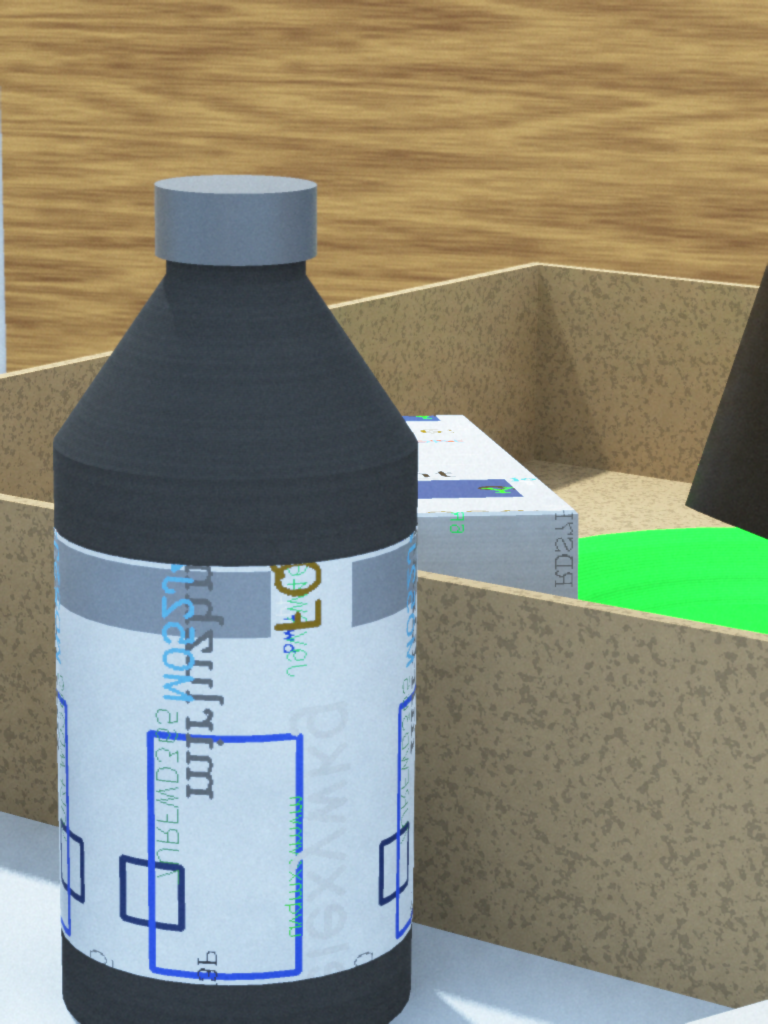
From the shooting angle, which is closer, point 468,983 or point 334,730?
point 334,730

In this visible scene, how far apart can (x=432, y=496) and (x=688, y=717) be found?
117mm

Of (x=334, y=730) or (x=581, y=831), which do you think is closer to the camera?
(x=334, y=730)

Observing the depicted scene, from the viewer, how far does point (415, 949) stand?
22.31 inches

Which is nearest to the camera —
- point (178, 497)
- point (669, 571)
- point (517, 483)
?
point (178, 497)

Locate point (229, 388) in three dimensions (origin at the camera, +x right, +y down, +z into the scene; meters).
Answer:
(-0.028, -0.022, 0.494)

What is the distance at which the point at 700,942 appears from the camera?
0.541 metres

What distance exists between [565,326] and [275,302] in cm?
50.4

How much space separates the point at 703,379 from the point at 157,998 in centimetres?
50.1

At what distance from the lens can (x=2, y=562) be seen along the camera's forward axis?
63.0 centimetres

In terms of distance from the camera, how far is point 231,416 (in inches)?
19.38

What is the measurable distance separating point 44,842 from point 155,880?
123 mm

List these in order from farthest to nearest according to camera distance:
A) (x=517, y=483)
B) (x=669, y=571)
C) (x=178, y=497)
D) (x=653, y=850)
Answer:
(x=669, y=571), (x=517, y=483), (x=653, y=850), (x=178, y=497)

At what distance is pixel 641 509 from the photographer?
940 millimetres

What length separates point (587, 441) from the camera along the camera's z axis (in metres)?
1.002

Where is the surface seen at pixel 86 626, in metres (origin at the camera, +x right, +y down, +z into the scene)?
(-0.054, 0.021, 0.507)

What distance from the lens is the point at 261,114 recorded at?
343.8 centimetres

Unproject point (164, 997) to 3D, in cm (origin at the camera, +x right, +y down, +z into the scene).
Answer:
(-4.1, 9.0, 51.3)

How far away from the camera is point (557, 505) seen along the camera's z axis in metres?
0.616

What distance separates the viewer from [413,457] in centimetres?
51.4

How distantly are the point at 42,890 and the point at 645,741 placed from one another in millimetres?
142

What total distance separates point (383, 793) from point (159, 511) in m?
0.071
